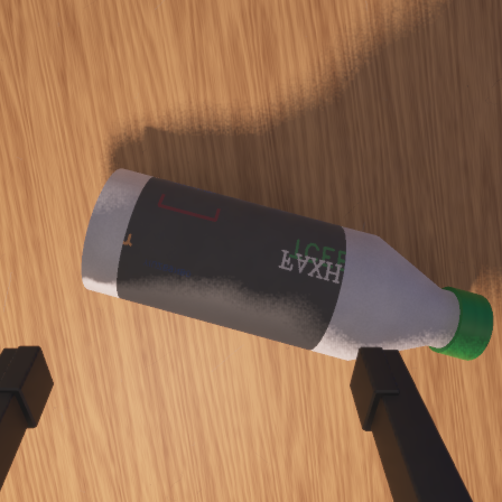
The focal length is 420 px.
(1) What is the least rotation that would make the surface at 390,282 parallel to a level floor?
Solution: about 36 deg
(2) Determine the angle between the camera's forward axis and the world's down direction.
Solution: about 8 deg
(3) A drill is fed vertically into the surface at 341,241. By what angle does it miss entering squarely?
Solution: about 54 deg
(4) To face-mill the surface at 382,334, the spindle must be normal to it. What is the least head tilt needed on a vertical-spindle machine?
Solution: about 30 deg
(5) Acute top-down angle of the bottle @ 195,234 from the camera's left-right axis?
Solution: about 15 deg
